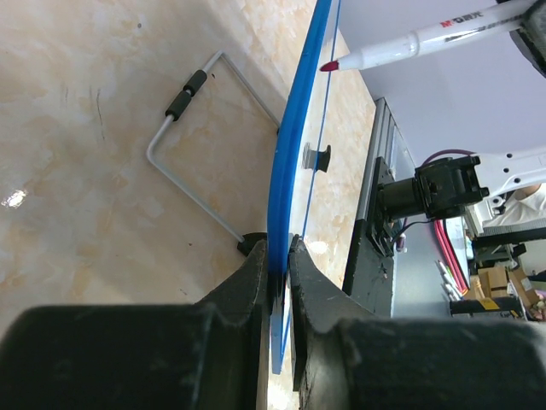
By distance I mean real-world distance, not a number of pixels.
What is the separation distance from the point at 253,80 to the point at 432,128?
582 millimetres

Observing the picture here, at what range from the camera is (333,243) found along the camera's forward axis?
0.416 meters

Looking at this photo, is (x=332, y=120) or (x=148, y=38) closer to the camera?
(x=148, y=38)

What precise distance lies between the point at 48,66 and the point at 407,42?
188mm

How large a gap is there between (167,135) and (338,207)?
0.268 meters

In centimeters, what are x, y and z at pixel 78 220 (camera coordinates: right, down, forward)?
(-10.8, 0.8, 17.9)

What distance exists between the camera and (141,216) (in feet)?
0.690

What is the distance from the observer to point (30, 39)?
18.0 cm

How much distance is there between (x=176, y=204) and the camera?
234mm

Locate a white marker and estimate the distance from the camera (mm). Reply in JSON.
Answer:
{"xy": [418, 38], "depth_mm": 122}

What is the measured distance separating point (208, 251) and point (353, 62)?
17.2cm

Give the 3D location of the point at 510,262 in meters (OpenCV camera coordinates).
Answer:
(3.140, 0.767, 4.436)

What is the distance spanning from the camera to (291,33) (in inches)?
17.85

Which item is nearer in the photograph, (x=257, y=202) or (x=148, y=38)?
(x=148, y=38)

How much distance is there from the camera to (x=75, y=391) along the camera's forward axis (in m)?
0.029

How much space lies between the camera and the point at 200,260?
240mm

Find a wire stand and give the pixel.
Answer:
(178, 105)

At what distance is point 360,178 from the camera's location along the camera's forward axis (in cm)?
53.9

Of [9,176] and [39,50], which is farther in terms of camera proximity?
[39,50]
